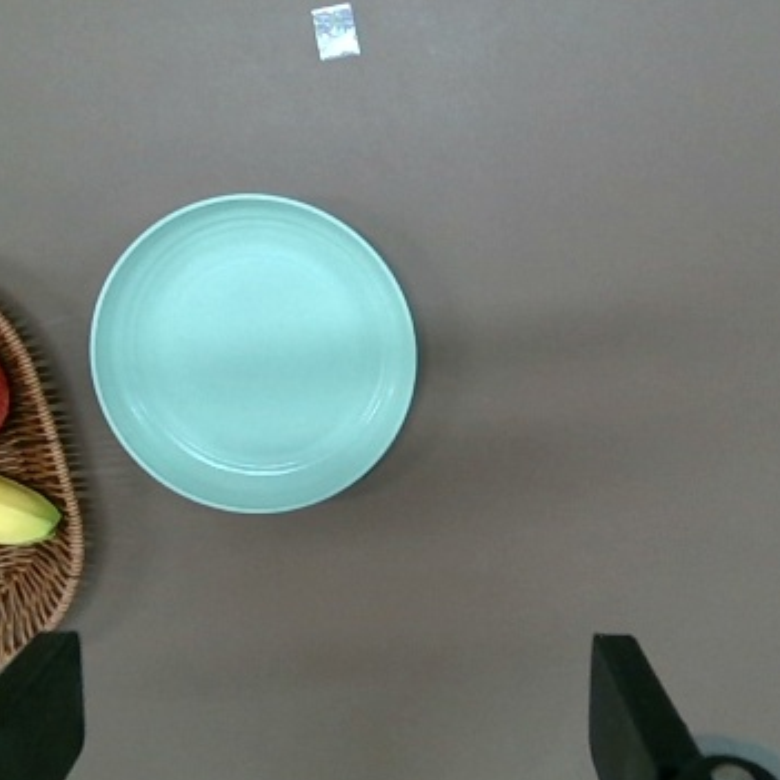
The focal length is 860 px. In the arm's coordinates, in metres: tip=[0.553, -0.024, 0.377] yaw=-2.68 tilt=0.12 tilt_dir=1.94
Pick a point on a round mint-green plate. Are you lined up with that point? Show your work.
Round mint-green plate: at (256, 352)
Spot straight below the gripper: (383, 303)
Gap right in the picture ≈ -0.080 m
Gap up in the picture ≈ -0.031 m
Picture right, in the arm's axes = (cos(yaw), sin(yaw)) = (cos(-2.68), sin(-2.68)) = (-0.895, -0.445)
Picture up, in the arm's axes = (-sin(yaw), cos(yaw)) = (0.445, -0.895)
Move = gap right × picture right + gap up × picture up = -0.080 × (-0.895, -0.445) + (-0.031) × (0.445, -0.895) = (0.058, 0.063) m
New position = tip + move = (0.553, -0.024) + (0.058, 0.063) = (0.611, 0.039) m
Distance to move = √(0.058² + 0.063²) = 0.086 m
Lined up (within 0.02 m)? 0.086 ≥ 0.02, so no
